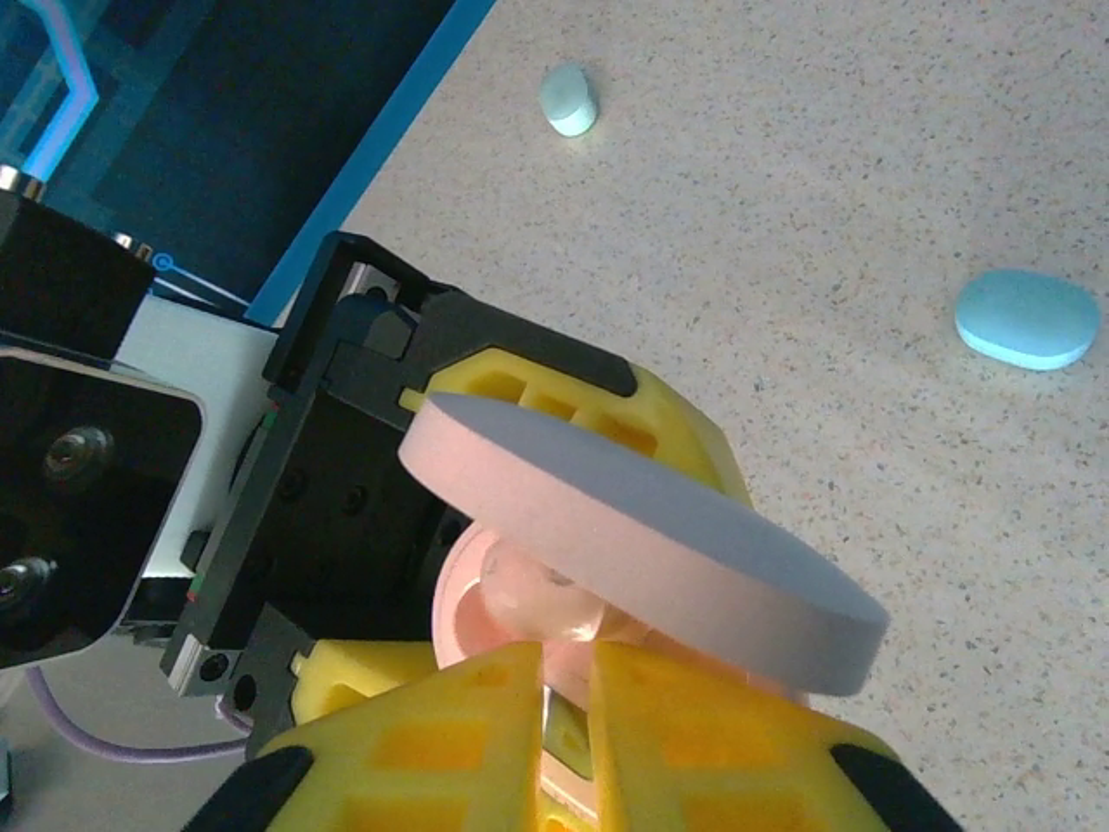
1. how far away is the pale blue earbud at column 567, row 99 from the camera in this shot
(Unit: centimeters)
about 52.1 centimeters
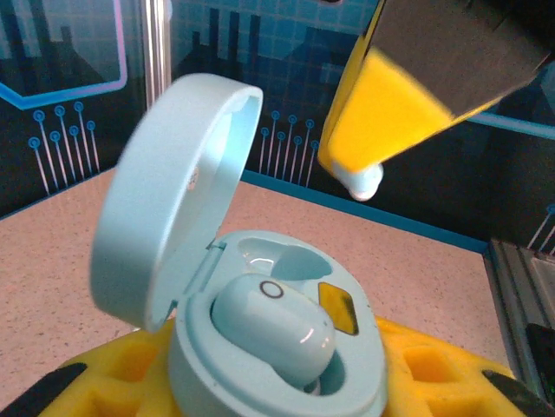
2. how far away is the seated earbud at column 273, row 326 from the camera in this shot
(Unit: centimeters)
about 5.1 centimeters
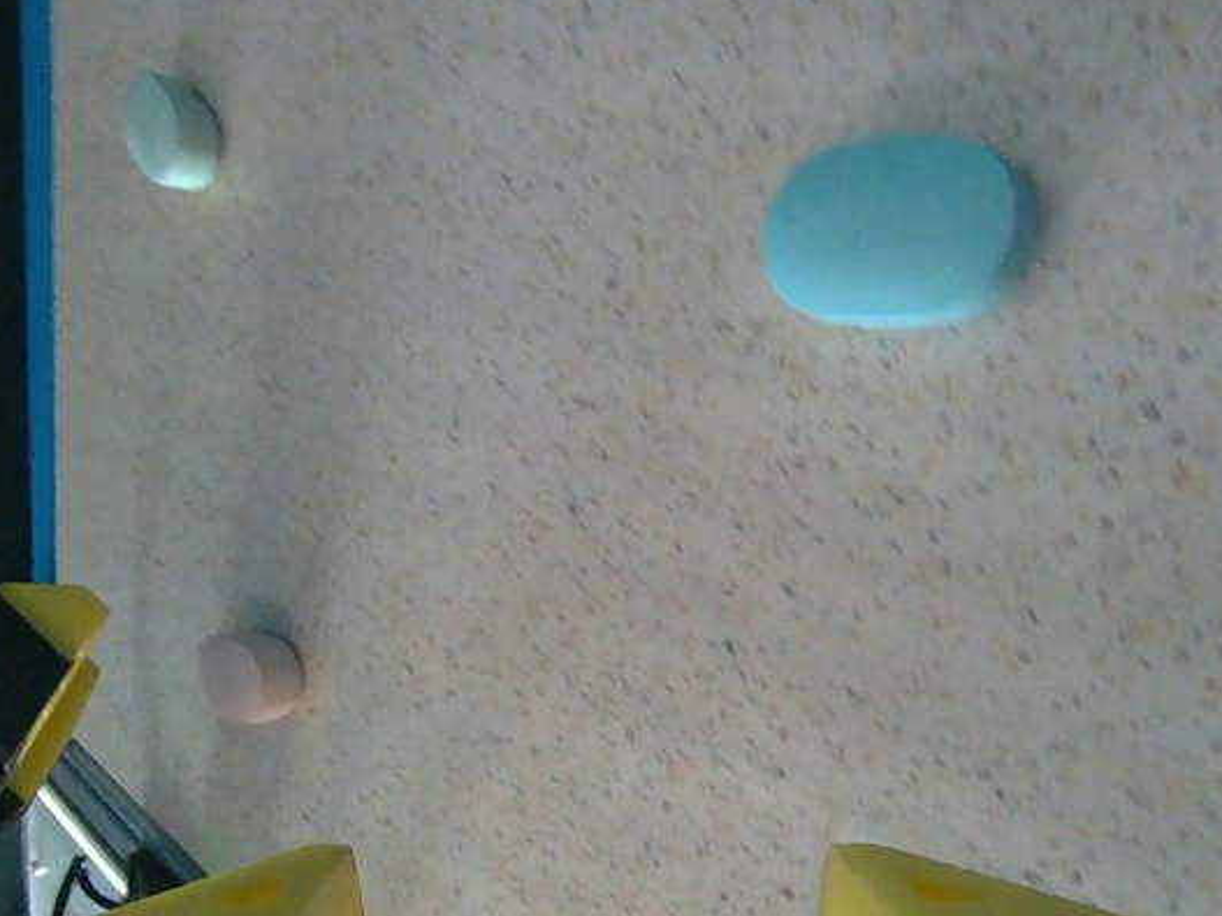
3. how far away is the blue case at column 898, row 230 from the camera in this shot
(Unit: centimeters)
about 19.8 centimeters
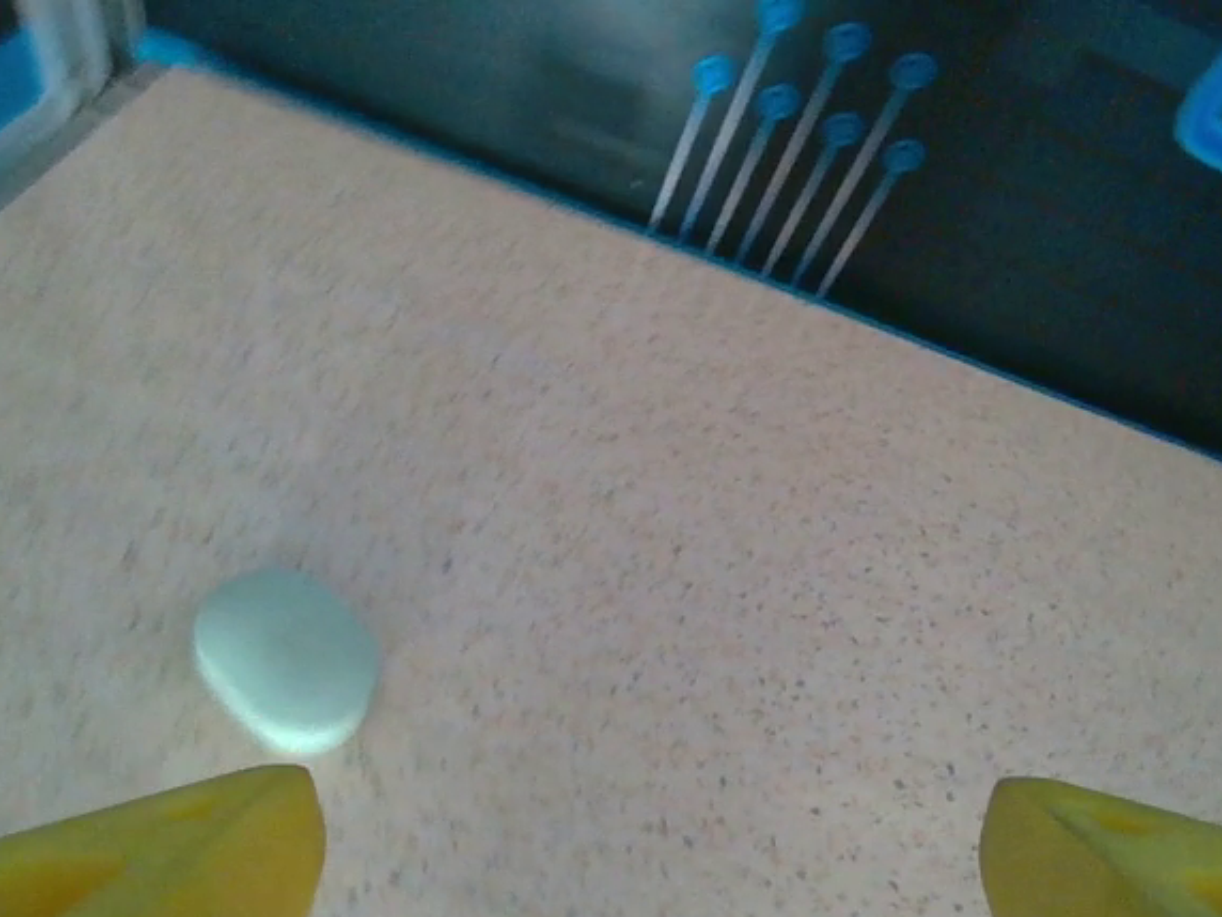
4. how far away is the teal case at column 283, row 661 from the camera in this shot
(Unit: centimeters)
about 24.3 centimeters
